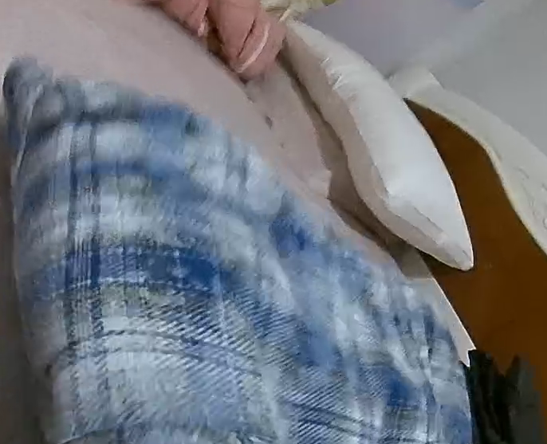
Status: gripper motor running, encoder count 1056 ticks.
Hey, which is nearer the camera, the white pillow at (384,168) or the folded blue plaid garment at (185,296)? Return JSON. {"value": "folded blue plaid garment"}
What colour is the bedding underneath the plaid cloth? The bedding is pale pink.
Calculate the distance from the white pillow at (384,168) to the folded blue plaid garment at (185,296). Use cm. Return JSON. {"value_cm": 80.3}
Quick sanity check: point (177,64) more than 36 cm out from the camera? Return JSON. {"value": true}
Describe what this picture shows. A blue and white plaid cloth item lies on a pale pink bed, with a white pillow, some pink fabric and a brown curved headboard behind it.
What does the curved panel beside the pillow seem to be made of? The curved panel seems to be made of wood.
Looking at this photo, what's the depth of point (546,57), in cm? Return JSON. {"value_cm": 136.8}
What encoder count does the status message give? The encoder count is 1056 ticks.
